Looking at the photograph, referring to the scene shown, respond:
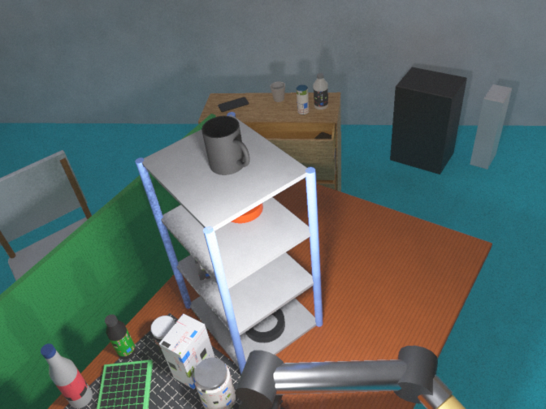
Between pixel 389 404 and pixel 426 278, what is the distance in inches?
15.77

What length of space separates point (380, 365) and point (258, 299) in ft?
1.103

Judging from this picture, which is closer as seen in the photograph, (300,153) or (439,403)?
(439,403)

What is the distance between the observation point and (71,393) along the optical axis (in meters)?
1.268

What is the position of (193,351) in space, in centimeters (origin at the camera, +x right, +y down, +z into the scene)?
(-19.2, 35.7, 127.2)

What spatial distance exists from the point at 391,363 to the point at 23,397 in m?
1.144

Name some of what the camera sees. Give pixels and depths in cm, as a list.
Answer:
- mug (226,147): 104.0 cm
- jar (214,384): 119.6 cm
- bottle (67,377): 122.9 cm
- box (186,348): 123.6 cm

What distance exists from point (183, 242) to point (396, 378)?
54.0 centimetres

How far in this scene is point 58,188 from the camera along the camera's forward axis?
2.306 meters

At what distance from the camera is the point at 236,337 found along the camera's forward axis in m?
1.206

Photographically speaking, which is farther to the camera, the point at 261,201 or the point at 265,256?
the point at 265,256

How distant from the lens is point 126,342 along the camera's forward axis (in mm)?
1373

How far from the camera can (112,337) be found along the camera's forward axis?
52.74 inches

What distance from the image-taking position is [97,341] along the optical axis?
1.786 metres

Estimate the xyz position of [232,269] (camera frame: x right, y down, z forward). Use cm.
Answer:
(-8.7, 13.9, 113.5)

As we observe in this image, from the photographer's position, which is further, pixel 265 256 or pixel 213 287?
pixel 213 287

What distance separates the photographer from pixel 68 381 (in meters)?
1.238

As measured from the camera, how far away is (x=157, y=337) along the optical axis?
1347 millimetres
